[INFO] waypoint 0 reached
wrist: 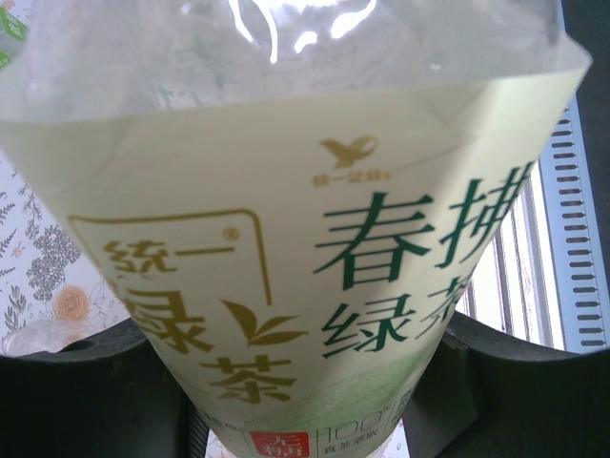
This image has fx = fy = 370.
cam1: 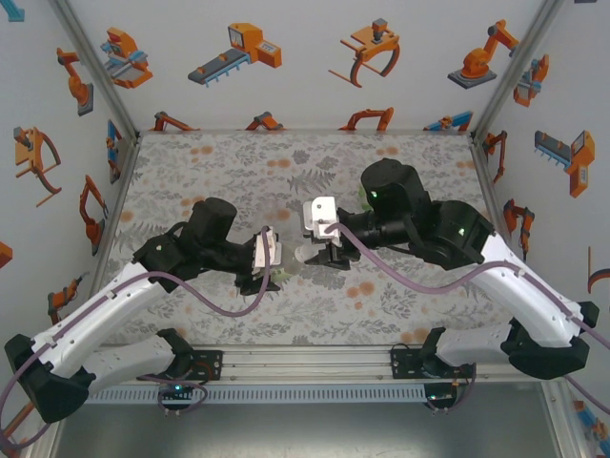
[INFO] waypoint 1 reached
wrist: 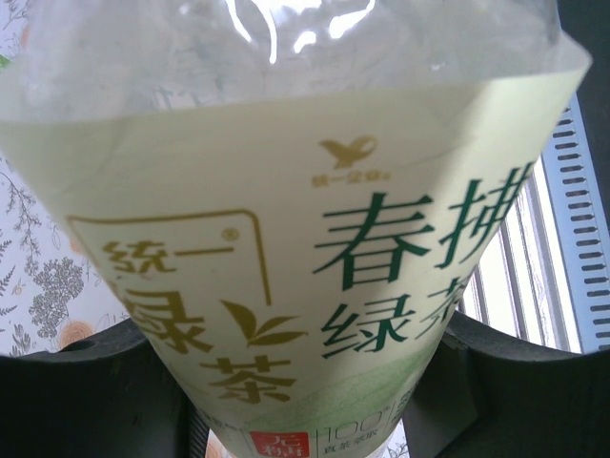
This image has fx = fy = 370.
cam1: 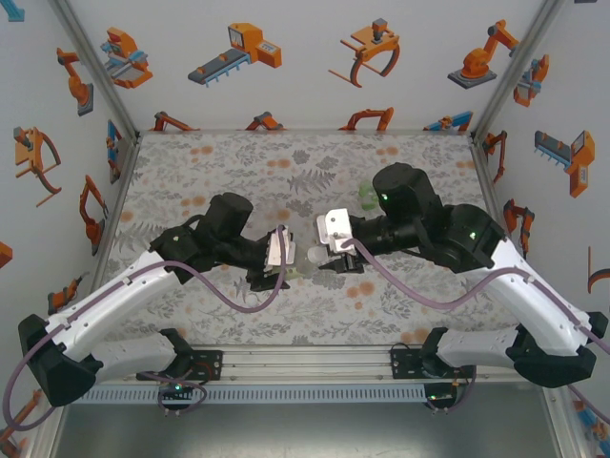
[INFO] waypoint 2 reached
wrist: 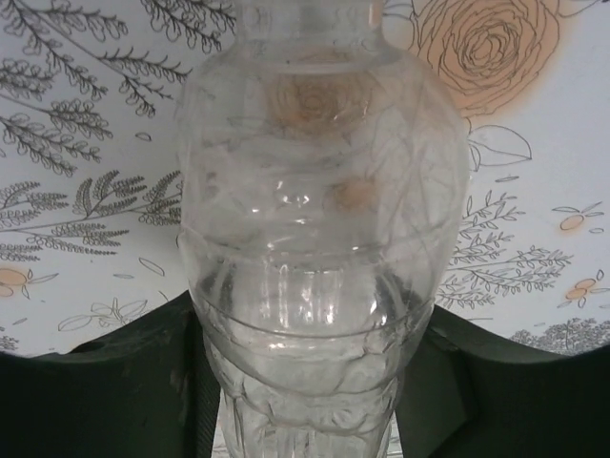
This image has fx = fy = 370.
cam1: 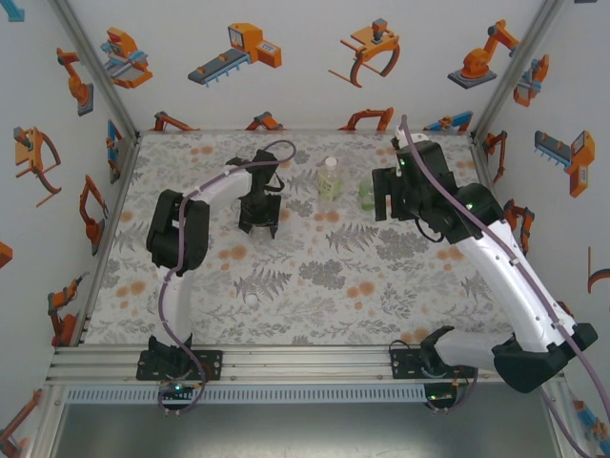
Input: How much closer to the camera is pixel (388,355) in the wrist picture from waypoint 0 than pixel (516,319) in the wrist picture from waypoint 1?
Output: 25.5 cm
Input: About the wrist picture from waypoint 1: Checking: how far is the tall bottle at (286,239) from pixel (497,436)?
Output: about 4.8 cm
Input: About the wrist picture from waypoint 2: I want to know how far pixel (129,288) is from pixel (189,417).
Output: about 7.8 cm
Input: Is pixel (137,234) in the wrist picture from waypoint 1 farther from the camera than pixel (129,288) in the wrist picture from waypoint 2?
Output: no
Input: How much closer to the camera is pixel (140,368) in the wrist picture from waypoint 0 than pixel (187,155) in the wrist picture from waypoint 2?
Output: 4.1 cm
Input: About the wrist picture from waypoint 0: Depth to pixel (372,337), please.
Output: about 6.3 cm
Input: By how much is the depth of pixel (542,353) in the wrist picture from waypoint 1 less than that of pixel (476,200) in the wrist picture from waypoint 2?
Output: 6.7 cm
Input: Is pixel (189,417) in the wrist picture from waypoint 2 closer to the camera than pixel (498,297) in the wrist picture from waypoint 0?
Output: yes
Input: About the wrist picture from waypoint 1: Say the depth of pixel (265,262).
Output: about 5.0 cm
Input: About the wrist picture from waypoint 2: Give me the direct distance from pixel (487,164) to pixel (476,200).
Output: about 1.6 cm
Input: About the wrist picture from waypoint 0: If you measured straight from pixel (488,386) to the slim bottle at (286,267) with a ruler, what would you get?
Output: about 4.0 cm
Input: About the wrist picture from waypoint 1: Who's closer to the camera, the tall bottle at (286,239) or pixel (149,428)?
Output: the tall bottle at (286,239)
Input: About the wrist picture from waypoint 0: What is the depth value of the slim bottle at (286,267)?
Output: about 5.1 cm
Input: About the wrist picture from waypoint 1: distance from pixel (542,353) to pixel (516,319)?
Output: about 30.1 cm
